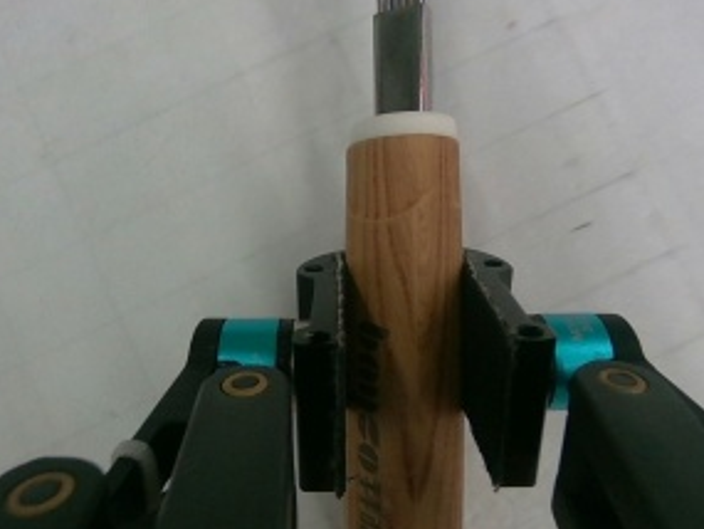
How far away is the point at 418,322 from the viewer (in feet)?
0.266

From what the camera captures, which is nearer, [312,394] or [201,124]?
[312,394]

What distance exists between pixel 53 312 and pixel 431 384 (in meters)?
0.087

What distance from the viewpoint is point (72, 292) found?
11.8cm

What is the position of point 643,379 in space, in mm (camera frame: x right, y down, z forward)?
(36, 14, 67)

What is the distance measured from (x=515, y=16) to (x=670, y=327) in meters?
0.078

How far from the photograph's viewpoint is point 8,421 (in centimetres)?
11.6

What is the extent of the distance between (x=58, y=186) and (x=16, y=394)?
0.047m

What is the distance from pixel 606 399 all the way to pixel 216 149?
0.094 meters

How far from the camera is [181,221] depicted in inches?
4.71

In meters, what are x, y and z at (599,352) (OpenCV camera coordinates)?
(0.033, 0.012, 0.073)

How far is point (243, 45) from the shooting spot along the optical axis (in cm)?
12.3

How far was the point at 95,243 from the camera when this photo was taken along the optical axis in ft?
0.392

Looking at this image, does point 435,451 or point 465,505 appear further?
point 465,505

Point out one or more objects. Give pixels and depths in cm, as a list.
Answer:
- wooden handle (403, 228): 8.0 cm

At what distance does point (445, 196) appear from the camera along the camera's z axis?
0.082m

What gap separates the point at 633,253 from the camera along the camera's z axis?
11.9 cm
